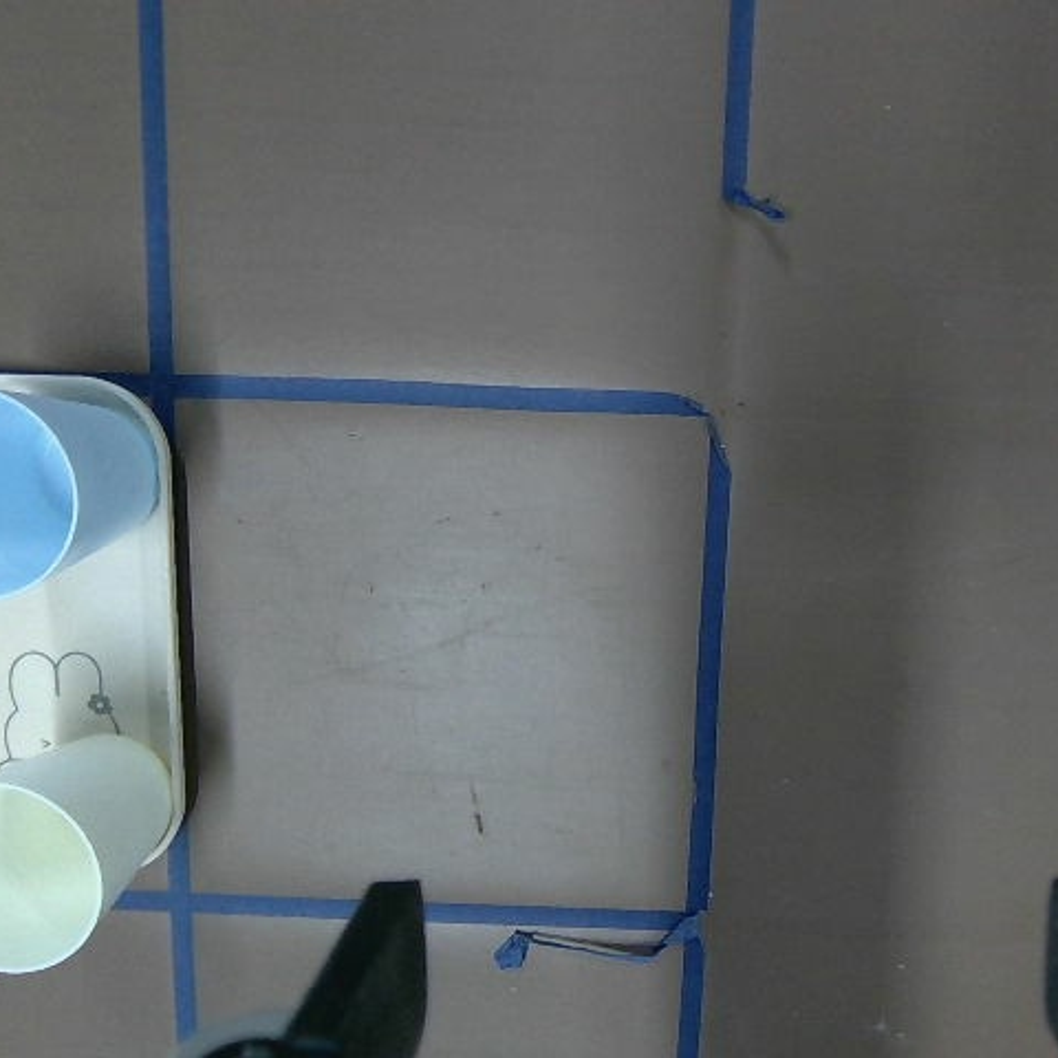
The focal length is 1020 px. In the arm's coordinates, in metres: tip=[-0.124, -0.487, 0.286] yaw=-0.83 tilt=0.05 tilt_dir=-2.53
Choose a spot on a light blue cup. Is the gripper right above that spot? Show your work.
Light blue cup: pixel (31, 483)
Where the gripper would land: (699, 562)
Error right in the image ≈ -0.289 m
Error up in the image ≈ 0.038 m
Image right, in the arm's axes = (cos(yaw), sin(yaw)) = (cos(-0.83), sin(-0.83)) = (0.675, -0.738)
Image up, in the arm's axes = (-sin(yaw), cos(yaw)) = (0.738, 0.675)
Move = error right × image right + error up × image up = -0.289 × (0.675, -0.738) + 0.038 × (0.738, 0.675) = (-0.167, 0.239) m
Target = tip + move = (-0.124, -0.487) + (-0.167, 0.239) = (-0.291, -0.248) m
Distance to move = √((-0.167)² + 0.239²) = 0.292 m
Lined up (within 0.02 m)? 0.292 ≥ 0.02, so no
